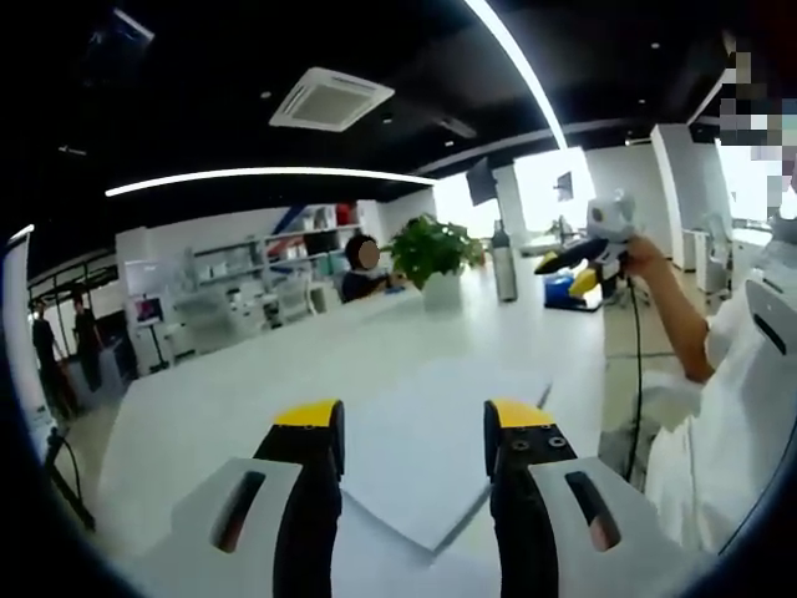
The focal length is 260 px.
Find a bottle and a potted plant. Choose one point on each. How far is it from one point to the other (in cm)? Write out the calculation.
Bottle: pixel (499, 243), depth ≈ 82.8 cm
Potted plant: pixel (430, 249), depth ≈ 88.1 cm
Difference across the image ≈ 23.0 cm
Depth difference = 88.1 − 82.8 = 5.3 cm
Distance = √(difference across the image² + depth difference²) = √(23.0² + 5.3²) = 23.6 cm
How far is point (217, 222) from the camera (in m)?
3.943
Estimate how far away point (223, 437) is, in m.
0.309
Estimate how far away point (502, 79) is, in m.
2.420
